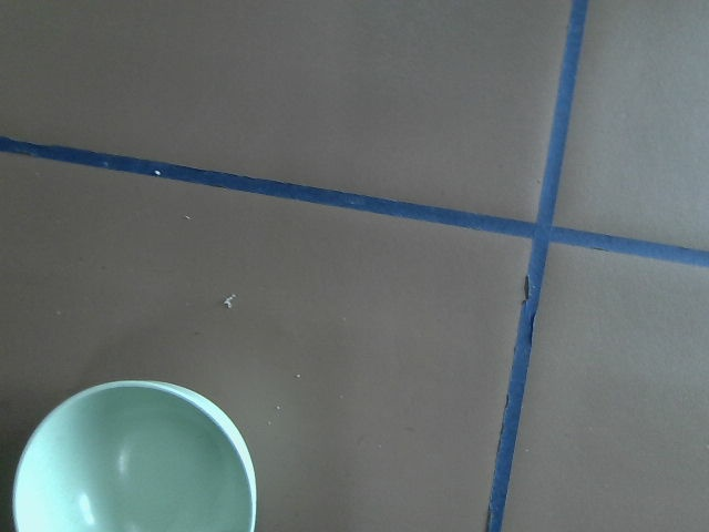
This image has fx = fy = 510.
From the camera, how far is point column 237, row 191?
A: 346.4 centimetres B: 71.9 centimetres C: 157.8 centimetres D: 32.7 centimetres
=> D
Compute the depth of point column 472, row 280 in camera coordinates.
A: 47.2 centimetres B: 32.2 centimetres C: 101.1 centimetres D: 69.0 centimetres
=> B
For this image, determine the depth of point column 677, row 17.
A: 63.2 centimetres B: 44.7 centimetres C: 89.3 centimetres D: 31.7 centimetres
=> D
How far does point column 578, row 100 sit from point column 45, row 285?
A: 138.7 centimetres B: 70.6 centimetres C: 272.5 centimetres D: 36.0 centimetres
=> D
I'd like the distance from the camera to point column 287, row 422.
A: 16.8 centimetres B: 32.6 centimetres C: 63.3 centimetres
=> B
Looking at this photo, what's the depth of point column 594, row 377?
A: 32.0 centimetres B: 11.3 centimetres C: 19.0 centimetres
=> A
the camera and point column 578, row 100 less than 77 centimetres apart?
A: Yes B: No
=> A
